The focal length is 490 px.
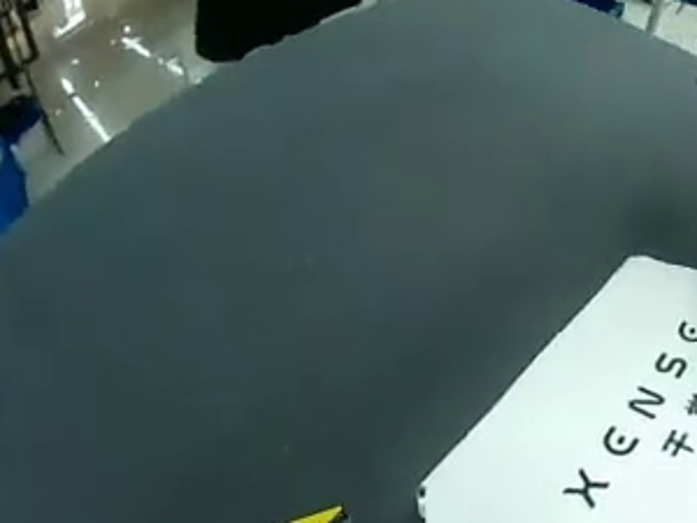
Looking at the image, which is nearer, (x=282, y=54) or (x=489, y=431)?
(x=489, y=431)

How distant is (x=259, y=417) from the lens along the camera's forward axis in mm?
281

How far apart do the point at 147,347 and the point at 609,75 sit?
0.544 metres

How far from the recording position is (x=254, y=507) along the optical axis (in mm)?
247

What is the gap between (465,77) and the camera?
0.497 m

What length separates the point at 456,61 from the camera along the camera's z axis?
1.716 ft

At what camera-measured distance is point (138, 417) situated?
0.295 meters

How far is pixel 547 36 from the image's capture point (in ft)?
1.859

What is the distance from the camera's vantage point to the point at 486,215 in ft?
1.178

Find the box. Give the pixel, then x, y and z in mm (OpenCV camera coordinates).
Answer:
[635,449], at (144, 96, 206)

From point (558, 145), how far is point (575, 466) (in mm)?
300

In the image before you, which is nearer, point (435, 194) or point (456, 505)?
point (456, 505)

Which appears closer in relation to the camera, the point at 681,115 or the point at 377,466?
the point at 377,466

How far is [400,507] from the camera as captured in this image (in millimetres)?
234

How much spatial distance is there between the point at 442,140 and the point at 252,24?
1320 millimetres

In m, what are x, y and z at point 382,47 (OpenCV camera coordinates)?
(0.022, -0.259, 0.561)

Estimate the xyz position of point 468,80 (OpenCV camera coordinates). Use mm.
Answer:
(114, -197, 493)

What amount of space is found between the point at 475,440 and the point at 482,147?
269 millimetres
